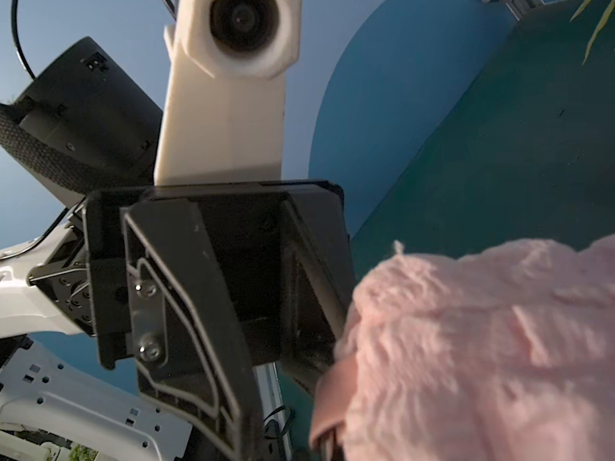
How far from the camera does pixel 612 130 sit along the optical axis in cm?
44.1

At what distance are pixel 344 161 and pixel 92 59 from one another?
1.925 ft

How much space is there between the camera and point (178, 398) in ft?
0.43

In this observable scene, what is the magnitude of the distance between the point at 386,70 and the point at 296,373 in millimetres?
675

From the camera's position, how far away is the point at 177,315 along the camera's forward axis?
0.13 m

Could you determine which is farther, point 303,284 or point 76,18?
point 76,18

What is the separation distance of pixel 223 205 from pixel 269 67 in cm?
4.5

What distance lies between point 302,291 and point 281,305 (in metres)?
0.01

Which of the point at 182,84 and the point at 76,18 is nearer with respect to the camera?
the point at 182,84

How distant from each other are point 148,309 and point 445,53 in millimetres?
742

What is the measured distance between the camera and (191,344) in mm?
134

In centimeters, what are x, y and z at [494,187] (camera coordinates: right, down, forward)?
(23.7, -5.1, 53.6)

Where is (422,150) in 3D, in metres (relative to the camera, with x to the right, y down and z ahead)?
(0.200, -0.130, 0.734)

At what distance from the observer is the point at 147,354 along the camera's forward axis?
13.8 cm

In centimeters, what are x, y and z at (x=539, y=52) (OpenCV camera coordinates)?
(34.2, -24.4, 62.2)

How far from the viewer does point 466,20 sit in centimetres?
73.5

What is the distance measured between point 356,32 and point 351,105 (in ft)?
0.36

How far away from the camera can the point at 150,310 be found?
139 millimetres

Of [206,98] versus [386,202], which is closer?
[206,98]

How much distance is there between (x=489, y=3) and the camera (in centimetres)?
73.5

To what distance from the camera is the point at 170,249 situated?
0.419ft

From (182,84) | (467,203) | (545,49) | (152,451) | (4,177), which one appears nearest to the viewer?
(182,84)

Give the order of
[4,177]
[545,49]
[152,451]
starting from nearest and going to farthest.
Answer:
[152,451], [545,49], [4,177]
